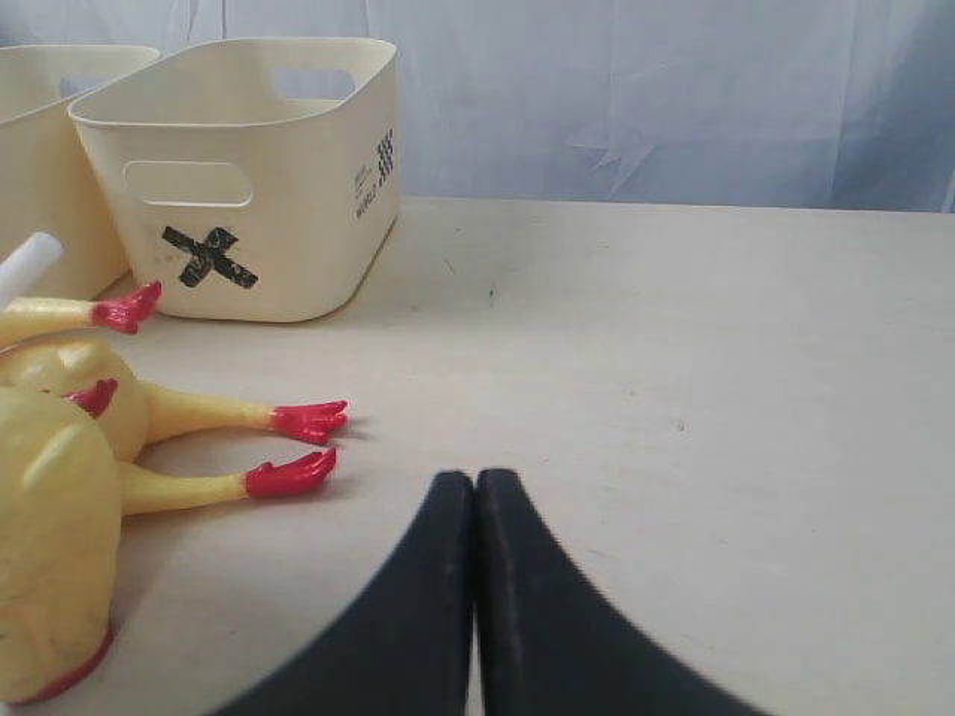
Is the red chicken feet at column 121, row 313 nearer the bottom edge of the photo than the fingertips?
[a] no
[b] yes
a
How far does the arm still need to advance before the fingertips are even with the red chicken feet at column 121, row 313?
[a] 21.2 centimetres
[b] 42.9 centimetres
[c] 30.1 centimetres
a
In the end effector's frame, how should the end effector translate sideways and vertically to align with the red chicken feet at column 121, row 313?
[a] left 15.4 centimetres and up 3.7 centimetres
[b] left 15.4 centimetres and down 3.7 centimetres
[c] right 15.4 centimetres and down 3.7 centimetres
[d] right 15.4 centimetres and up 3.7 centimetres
b
